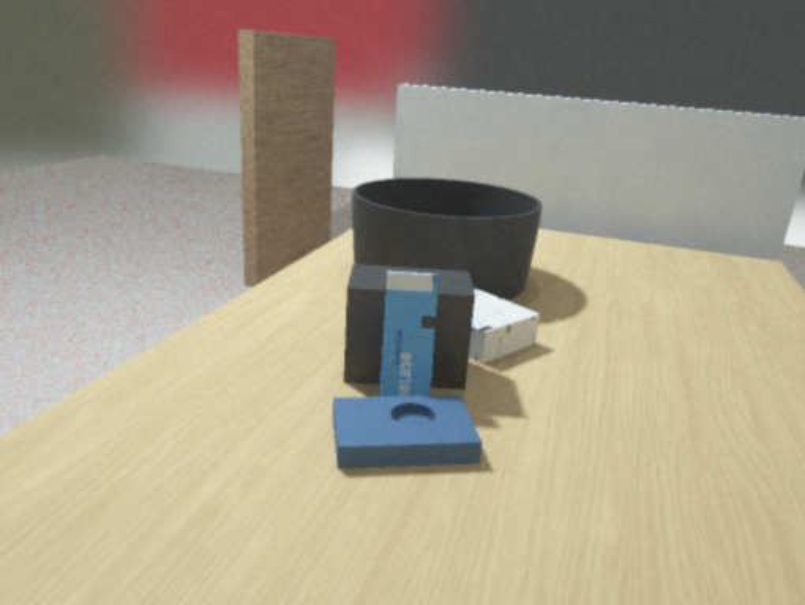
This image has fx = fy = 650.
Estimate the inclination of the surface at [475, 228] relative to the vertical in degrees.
1
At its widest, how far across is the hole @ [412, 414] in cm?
3.4
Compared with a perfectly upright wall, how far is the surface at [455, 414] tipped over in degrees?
90
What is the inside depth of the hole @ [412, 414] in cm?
0.8
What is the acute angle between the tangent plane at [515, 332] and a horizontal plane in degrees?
89
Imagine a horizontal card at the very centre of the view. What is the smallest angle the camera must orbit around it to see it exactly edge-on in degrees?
21
